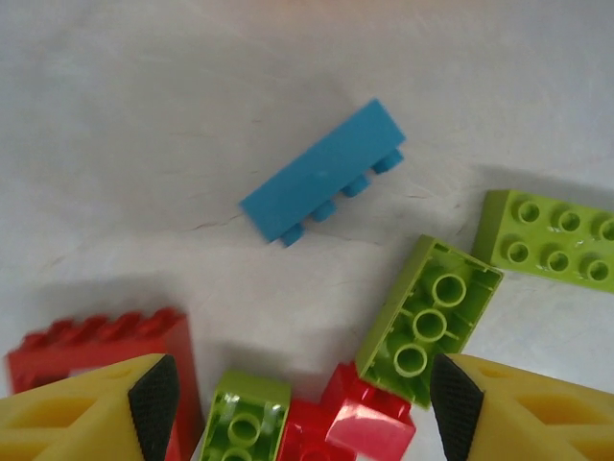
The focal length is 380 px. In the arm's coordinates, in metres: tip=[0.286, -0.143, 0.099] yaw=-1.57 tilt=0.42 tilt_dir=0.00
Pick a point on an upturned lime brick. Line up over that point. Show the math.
Upturned lime brick: at (430, 319)
Going straight down, the gripper lands at: (303, 303)
Gap right in the image ≈ 0.052 m
Gap up in the image ≈ -0.003 m
Image right, in the arm's axes = (cos(yaw), sin(yaw)) = (cos(-1.57), sin(-1.57)) = (0.001, -1.000)
Image up, in the arm's axes = (-sin(yaw), cos(yaw)) = (1.000, 0.001)
Move = gap right * image right + gap up * image up = 0.052 * (0.001, -1.000) + (-0.003) * (1.000, 0.001) = (-0.003, -0.052) m
Goal = tip + move = (0.286, -0.143) + (-0.003, -0.052) = (0.283, -0.195) m
Length of the move = sqrt((-0.003)^2 + (-0.052)^2) = 0.052 m
Lined up before the move (within 0.02 m)? 0.052 >= 0.02, so no
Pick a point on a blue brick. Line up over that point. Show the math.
Blue brick: at (321, 173)
Going straight down, the gripper lands at: (303, 303)
Gap right in the image ≈ 0.007 m
Gap up in the image ≈ 0.055 m
Image right, in the arm's axes = (cos(yaw), sin(yaw)) = (cos(-1.57), sin(-1.57)) = (0.001, -1.000)
Image up, in the arm's axes = (-sin(yaw), cos(yaw)) = (1.000, 0.001)
Move = gap right * image right + gap up * image up = 0.007 * (0.001, -1.000) + 0.055 * (1.000, 0.001) = (0.055, -0.007) m
Goal = tip + move = (0.286, -0.143) + (0.055, -0.007) = (0.341, -0.150) m
Length of the move = sqrt(0.055^2 + (-0.007)^2) = 0.055 m
Lined up before the move (within 0.02 m)? 0.055 >= 0.02, so no
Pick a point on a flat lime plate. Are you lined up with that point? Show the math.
Flat lime plate: at (552, 240)
Going straight down, the gripper lands at: (303, 303)
Gap right in the image ≈ 0.099 m
Gap up in the image ≈ 0.029 m
Image right, in the arm's axes = (cos(yaw), sin(yaw)) = (cos(-1.57), sin(-1.57)) = (0.001, -1.000)
Image up, in the arm's axes = (-sin(yaw), cos(yaw)) = (1.000, 0.001)
Move = gap right * image right + gap up * image up = 0.099 * (0.001, -1.000) + 0.029 * (1.000, 0.001) = (0.029, -0.099) m
Goal = tip + move = (0.286, -0.143) + (0.029, -0.099) = (0.315, -0.242) m
Length of the move = sqrt(0.029^2 + (-0.099)^2) = 0.103 m
Lined up (within 0.02 m)? 0.103 >= 0.02, so no
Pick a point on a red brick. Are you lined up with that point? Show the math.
Red brick: at (360, 423)
Going straight down, the gripper lands at: (303, 303)
Gap right in the image ≈ 0.022 m
Gap up in the image ≈ -0.040 m
Image right, in the arm's axes = (cos(yaw), sin(yaw)) = (cos(-1.57), sin(-1.57)) = (0.001, -1.000)
Image up, in the arm's axes = (-sin(yaw), cos(yaw)) = (1.000, 0.001)
Move = gap right * image right + gap up * image up = 0.022 * (0.001, -1.000) + (-0.040) * (1.000, 0.001) = (-0.040, -0.022) m
Goal = tip + move = (0.286, -0.143) + (-0.040, -0.022) = (0.246, -0.165) m
Length of the move = sqrt((-0.040)^2 + (-0.022)^2) = 0.046 m
Lined up (within 0.02 m)? 0.046 >= 0.02, so no
